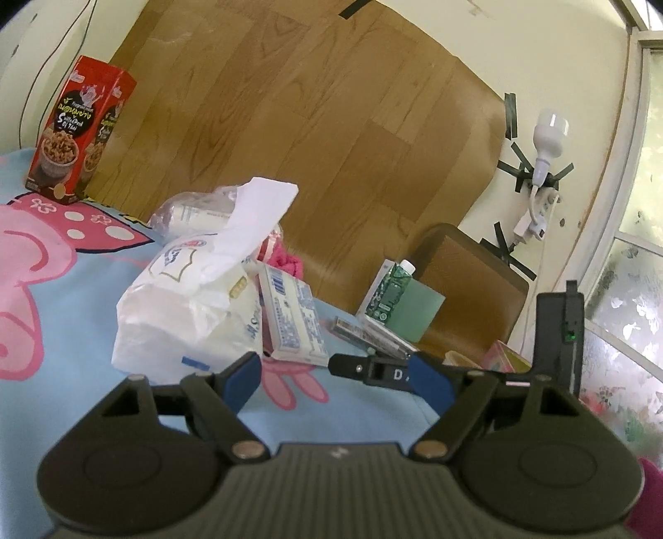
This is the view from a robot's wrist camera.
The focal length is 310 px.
viewer distance to the surface at x=294, y=67 (millimeters): 419
camera range to the surface at x=110, y=227 (millimeters): 300
which farther the surface at x=202, y=93 vs the surface at x=533, y=224: surface at x=533, y=224
nearer item, the surface at x=450, y=130 vs the surface at x=277, y=289: surface at x=277, y=289
the surface at x=315, y=231 depth from viewpoint (millimeters): 529
direct distance the surface at x=202, y=93–the surface at x=110, y=227 (millimeters): 274
